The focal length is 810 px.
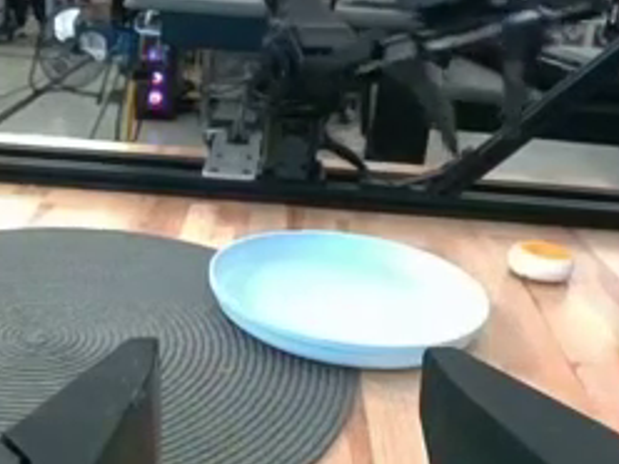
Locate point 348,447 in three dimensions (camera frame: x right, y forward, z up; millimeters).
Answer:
(17, 390, -104)

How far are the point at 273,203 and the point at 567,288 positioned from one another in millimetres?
255

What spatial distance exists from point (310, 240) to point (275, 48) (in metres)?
0.183

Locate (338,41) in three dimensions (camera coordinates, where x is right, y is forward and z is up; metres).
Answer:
(0.021, 0.651, 0.152)

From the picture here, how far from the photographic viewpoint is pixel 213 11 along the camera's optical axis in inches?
28.20

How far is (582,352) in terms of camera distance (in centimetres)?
51.8

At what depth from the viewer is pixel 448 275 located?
564mm

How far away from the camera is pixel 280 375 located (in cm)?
44.8

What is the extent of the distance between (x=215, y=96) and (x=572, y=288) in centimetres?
34.7

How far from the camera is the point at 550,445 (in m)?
0.080

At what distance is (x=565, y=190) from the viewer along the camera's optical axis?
2.563ft

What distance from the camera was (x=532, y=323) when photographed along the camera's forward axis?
0.549 meters

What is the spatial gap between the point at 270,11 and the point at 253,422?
39.6 cm

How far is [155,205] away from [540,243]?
12.29 inches

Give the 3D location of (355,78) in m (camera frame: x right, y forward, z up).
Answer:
(0.037, 0.692, 0.129)

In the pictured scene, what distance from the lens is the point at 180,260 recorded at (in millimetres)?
576

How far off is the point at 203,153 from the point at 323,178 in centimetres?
11.8

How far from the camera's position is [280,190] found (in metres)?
0.723
